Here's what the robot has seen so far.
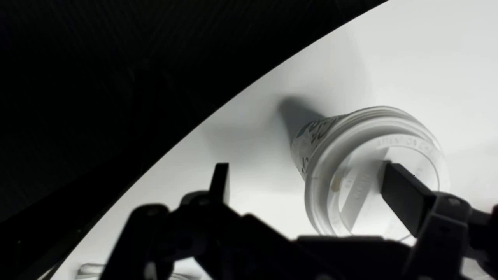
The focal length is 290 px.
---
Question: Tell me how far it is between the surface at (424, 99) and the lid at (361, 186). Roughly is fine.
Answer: 18 centimetres

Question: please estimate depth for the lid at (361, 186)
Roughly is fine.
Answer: 16 centimetres

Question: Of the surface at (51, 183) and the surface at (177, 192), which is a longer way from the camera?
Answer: The surface at (51, 183)

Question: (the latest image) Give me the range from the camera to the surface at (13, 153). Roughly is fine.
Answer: 98 centimetres

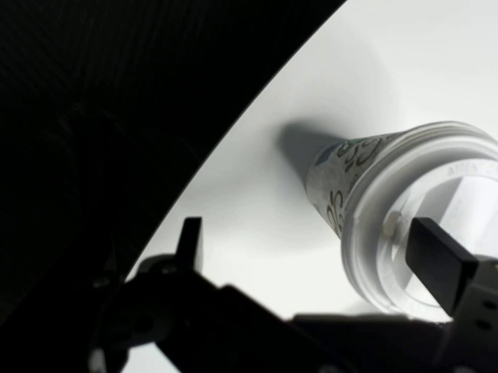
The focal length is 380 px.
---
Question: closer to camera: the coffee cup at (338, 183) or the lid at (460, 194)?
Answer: The lid

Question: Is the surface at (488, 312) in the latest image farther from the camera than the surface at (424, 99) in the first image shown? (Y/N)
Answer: N

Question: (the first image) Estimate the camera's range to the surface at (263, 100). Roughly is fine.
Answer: 27 centimetres

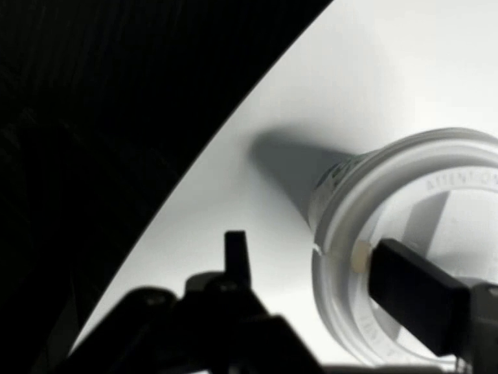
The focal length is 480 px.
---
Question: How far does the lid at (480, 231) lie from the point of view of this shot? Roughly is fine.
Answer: 15 centimetres

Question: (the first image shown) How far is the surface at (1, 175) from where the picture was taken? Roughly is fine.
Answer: 99 centimetres

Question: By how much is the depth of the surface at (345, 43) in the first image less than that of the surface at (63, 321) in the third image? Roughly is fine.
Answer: 58 centimetres

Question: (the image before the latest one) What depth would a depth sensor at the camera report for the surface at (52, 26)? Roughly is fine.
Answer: 90 centimetres

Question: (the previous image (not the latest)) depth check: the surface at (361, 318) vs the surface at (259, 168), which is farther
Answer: The surface at (259, 168)

